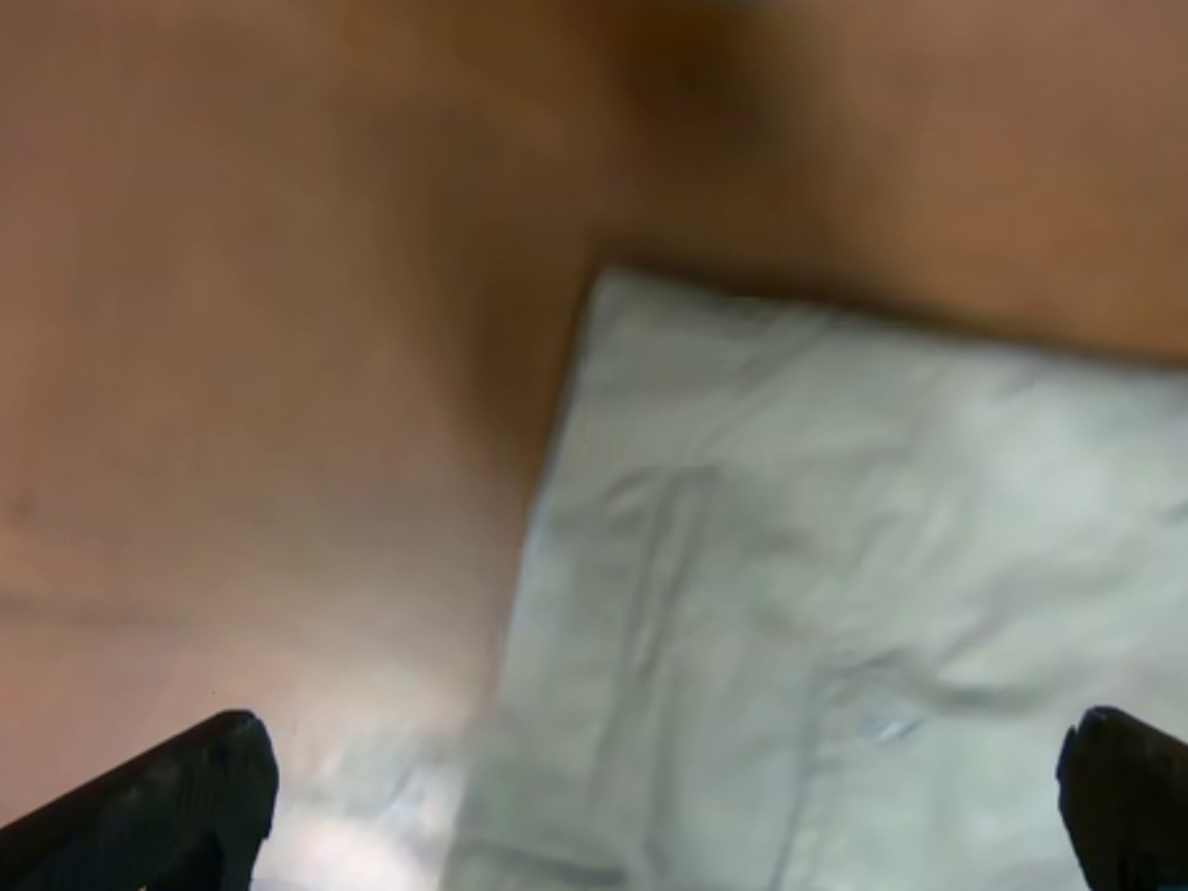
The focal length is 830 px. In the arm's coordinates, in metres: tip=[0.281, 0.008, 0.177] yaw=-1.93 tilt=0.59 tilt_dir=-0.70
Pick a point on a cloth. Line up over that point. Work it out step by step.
Cloth: pixel (902, 538)
Going straight down, the gripper lands at: (547, 614)
Offset right in the picture ≈ 0.128 m
Offset up in the picture ≈ 0.026 m
Picture right, in the arm's axes = (cos(yaw), sin(yaw)) = (cos(-1.93), sin(-1.93)) = (-0.352, -0.936)
Picture up, in the arm's axes = (-sin(yaw), cos(yaw)) = (0.936, -0.352)
Move = offset right × picture right + offset up × picture up = 0.128 × (-0.352, -0.936) + 0.026 × (0.936, -0.352) = (-0.021, -0.129) m
New position = tip + move = (0.281, 0.008) + (-0.021, -0.129) = (0.260, -0.121) m
Length of the move = √((-0.021)² + (-0.129)²) = 0.131 m
Lined up before the move (within 0.02 m)? 0.131 ≥ 0.02, so no
